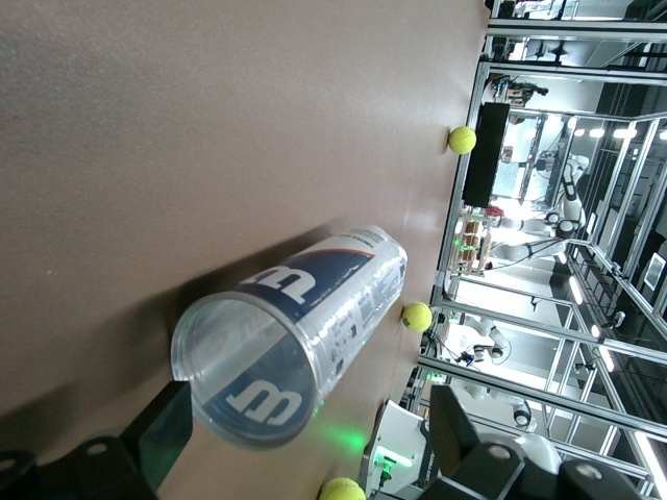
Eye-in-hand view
Query: Which way and how far, horizontally and vertically, to line the fingers up with the can at (x=296, y=333)?
[A] left 0.3 in, then down 1.1 in
[B] left 0.3 in, then up 1.1 in
Result: [B]
Query: Find the distance between the can at (x=296, y=333) and the camera.
[A] 3.5 in
[B] 6.7 in
Result: [B]
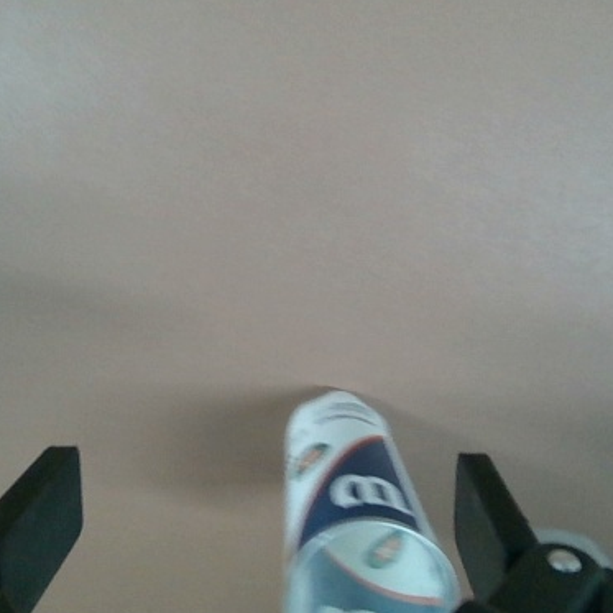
Query: Which way and how far, horizontally and vertically, to line the fingers up with the can at (x=354, y=510)?
[A] left 1.2 in, then up 2.7 in
[B] left 1.2 in, then down 2.7 in
[C] right 1.2 in, then down 2.7 in
[D] right 1.2 in, then up 2.7 in
Result: [C]
Query: Find the distance between the can at (x=354, y=510) and the camera.
[A] 11.4 in
[B] 6.2 in
Result: [A]
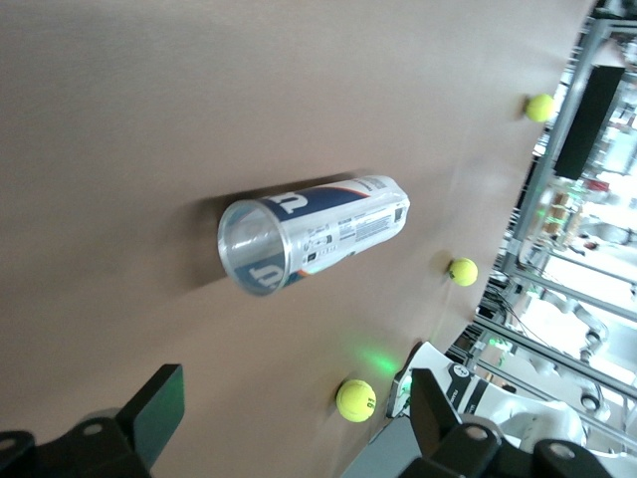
Query: Which way and how far, horizontally and vertically, to line the fingers up with the can at (x=310, y=234)?
[A] right 0.0 in, then down 2.2 in
[B] right 0.0 in, then up 2.2 in
Result: [B]
Query: Find the distance between the can at (x=310, y=234) and the camera.
[A] 21.0 in
[B] 11.7 in
Result: [B]
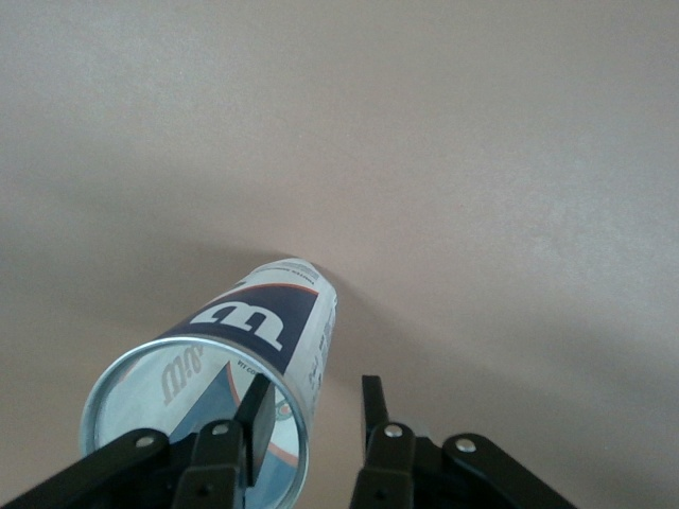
Query: Which way and how far, horizontally and vertically, to line the fingers up with the tennis can at (x=255, y=330)?
[A] left 0.9 in, then up 1.5 in
[B] right 0.9 in, then down 1.5 in
[C] right 0.9 in, then up 1.5 in
[D] left 0.9 in, then down 1.5 in
Result: [A]
Query: Find the distance between the tennis can at (x=255, y=330) and the camera.
[A] 5.9 in
[B] 3.7 in
Result: [A]
